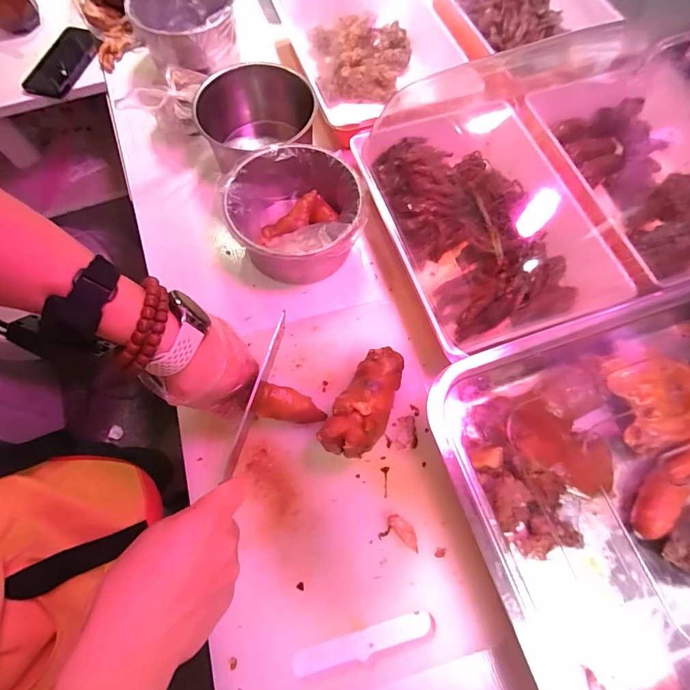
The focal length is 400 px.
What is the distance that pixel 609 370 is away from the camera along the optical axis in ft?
1.630

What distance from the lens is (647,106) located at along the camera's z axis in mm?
634

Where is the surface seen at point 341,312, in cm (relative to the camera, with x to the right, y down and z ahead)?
(-0.4, -4.4, 53.7)

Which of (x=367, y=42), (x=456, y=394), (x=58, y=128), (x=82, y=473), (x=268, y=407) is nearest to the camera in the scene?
(x=456, y=394)

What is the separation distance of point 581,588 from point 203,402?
1.452ft

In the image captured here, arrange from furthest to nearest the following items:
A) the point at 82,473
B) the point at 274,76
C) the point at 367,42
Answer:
1. the point at 367,42
2. the point at 274,76
3. the point at 82,473

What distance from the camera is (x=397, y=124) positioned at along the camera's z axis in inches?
22.83

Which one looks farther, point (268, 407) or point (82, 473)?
point (82, 473)

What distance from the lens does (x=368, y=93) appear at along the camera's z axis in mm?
682

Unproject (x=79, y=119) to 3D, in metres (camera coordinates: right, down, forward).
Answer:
(-0.699, -0.595, 1.045)

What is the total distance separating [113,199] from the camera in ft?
3.198

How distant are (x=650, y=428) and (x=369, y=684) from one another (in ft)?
1.339

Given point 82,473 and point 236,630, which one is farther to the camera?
point 82,473

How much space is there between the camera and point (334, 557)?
1.395 feet

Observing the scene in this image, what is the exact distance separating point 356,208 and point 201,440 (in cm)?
33.9

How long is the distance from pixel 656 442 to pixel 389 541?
31.3cm

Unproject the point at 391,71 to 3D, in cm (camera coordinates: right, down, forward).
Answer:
(8.0, -47.3, 68.5)

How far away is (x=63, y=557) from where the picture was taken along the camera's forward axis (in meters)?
0.434

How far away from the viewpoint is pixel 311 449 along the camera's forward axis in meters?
0.468

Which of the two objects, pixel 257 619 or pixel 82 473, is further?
pixel 82 473

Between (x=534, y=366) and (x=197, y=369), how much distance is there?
0.405 metres

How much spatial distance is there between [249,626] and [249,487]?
0.133 metres

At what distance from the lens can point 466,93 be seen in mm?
599
